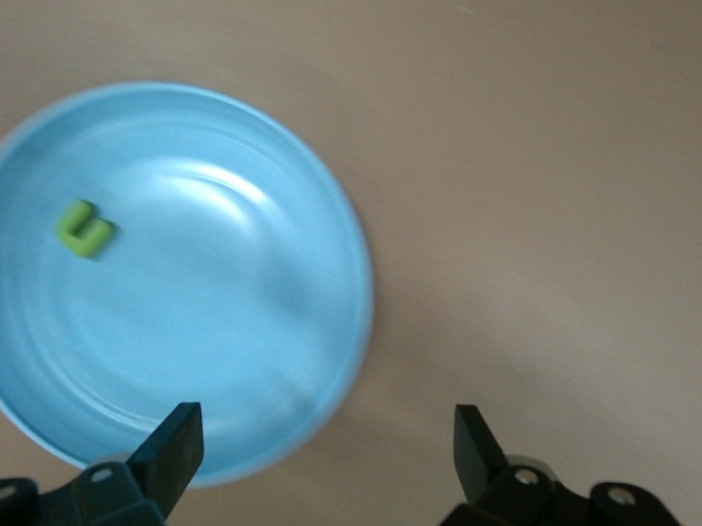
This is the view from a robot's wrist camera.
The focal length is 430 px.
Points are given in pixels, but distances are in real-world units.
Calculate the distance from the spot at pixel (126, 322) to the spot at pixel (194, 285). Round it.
~4 centimeters
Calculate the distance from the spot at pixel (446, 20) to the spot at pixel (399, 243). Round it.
~12 centimeters
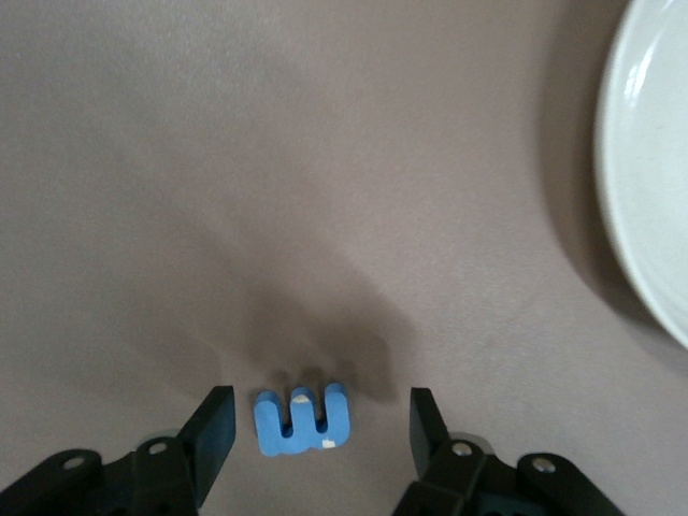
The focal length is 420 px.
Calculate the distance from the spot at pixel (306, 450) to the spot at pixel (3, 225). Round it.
~14 centimeters
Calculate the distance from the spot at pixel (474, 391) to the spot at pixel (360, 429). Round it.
~5 centimeters
